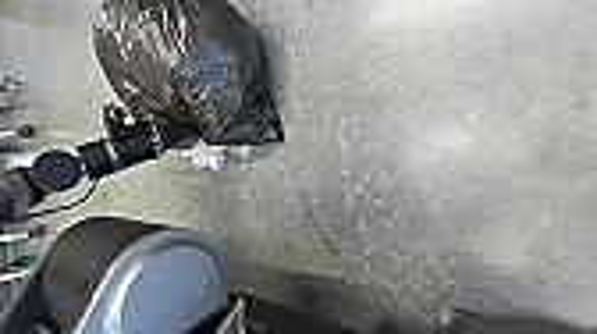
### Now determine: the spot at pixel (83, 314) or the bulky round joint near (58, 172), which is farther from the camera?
bulky round joint near (58, 172)

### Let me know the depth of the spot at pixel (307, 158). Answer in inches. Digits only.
21

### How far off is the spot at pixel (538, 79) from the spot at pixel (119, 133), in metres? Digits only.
0.59

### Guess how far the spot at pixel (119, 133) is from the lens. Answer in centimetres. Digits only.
54

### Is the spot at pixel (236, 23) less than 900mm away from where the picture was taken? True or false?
true

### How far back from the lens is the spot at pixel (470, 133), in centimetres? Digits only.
38

